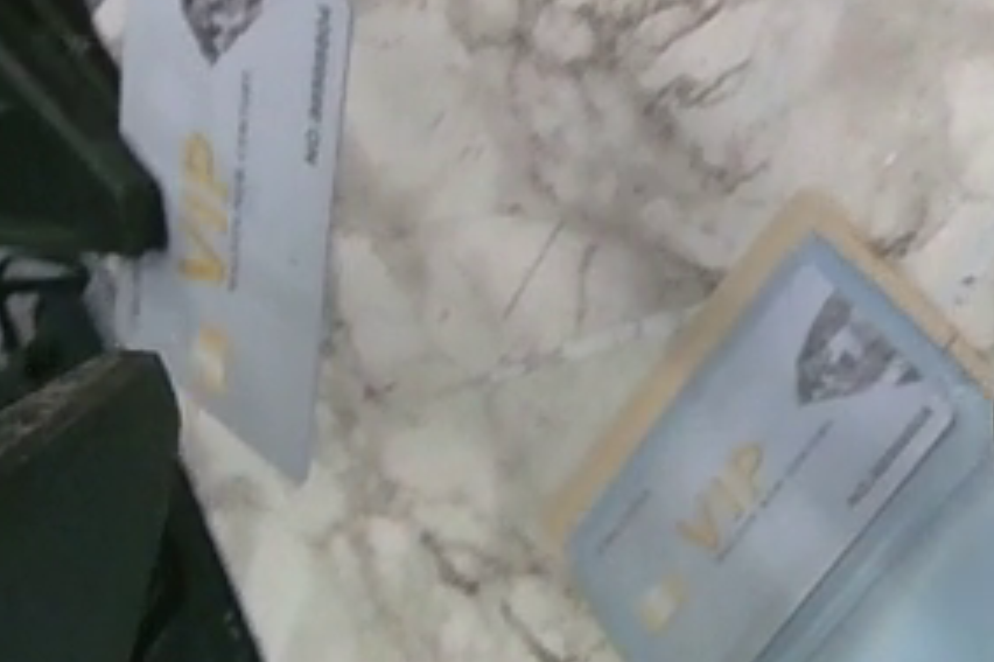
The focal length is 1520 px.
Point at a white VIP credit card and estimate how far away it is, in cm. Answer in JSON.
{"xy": [229, 19], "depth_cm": 22.6}
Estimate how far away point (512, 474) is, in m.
0.389
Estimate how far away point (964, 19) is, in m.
0.341
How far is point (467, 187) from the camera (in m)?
0.452
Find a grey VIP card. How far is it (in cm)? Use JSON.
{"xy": [806, 418], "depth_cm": 31.3}
